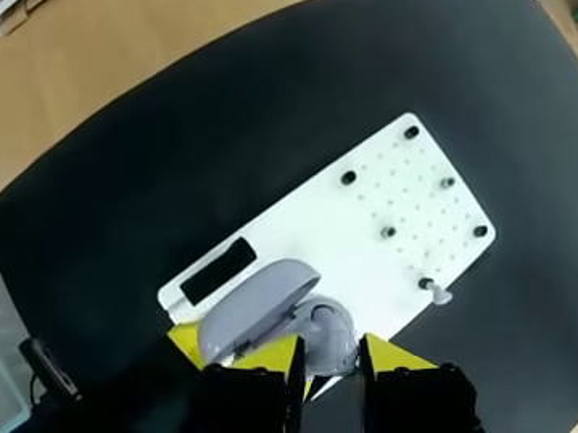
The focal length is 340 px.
(1) What's the z-distance of the spot at pixel <453, 139> from the camera (centimeters)? Leave out the unit.
Solution: 32.2
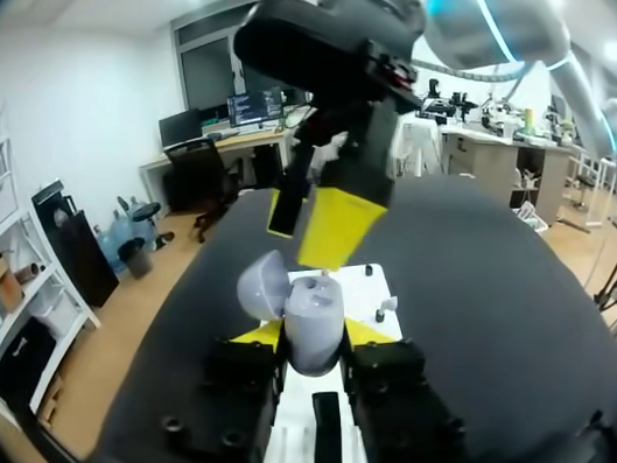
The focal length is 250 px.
(2) What's the z-distance of the spot at pixel <116, 323> from the camera (centimeters)? Leave out the unit.
Solution: 122.5
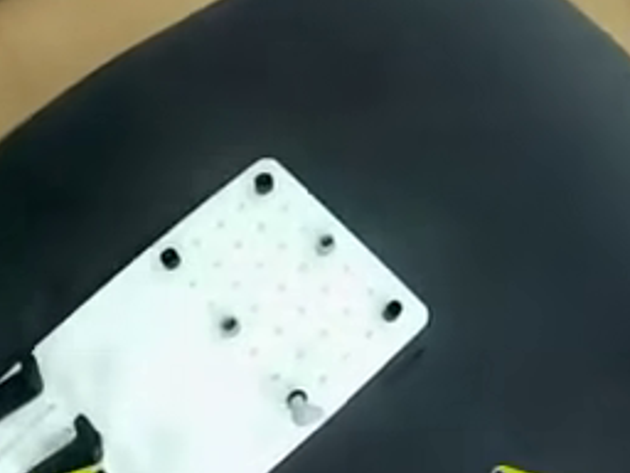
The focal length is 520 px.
(3) What's the z-distance of the spot at pixel <596, 257> from the camera (centimeters)? Leave out the unit.
Solution: 35.3
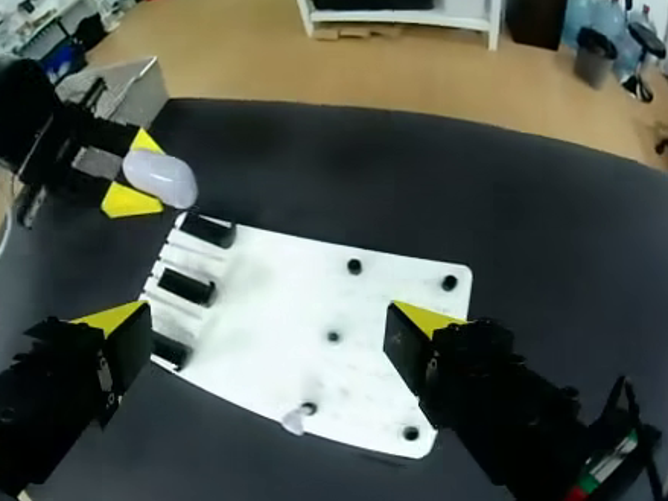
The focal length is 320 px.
(4) What's the z-distance of the spot at pixel <372, 165> from the camera (centimeters)? Leave out the unit.
Solution: 32.2
